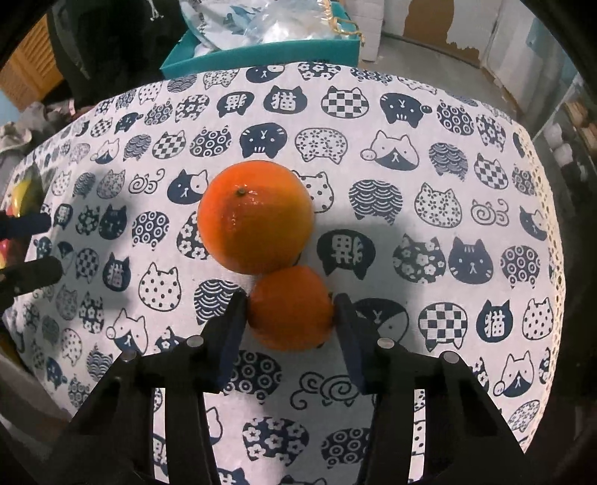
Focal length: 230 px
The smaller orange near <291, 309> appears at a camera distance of 10.1 cm.
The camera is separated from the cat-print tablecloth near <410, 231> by 14.7 cm.
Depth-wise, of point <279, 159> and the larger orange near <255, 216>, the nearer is the larger orange near <255, 216>.
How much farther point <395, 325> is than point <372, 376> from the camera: 6.7 cm.
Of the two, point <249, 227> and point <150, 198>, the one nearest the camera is point <249, 227>.
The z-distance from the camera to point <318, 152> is 17.1 cm.
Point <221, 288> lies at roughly 14.9 cm from the camera.
